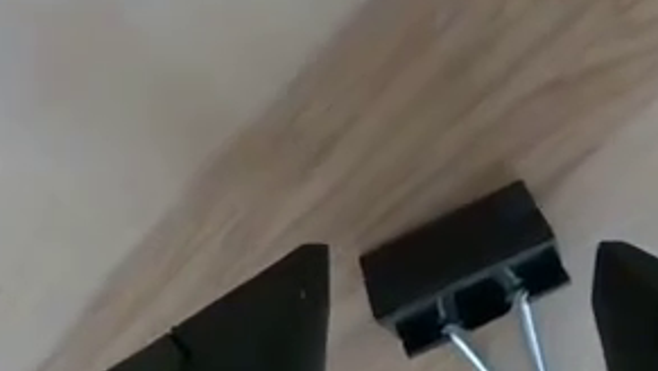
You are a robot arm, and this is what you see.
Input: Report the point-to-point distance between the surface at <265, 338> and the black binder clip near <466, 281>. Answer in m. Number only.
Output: 0.053
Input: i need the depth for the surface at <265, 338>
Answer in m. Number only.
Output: 0.076
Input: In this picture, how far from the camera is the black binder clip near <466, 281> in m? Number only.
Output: 0.120
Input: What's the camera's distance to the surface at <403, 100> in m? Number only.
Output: 0.121
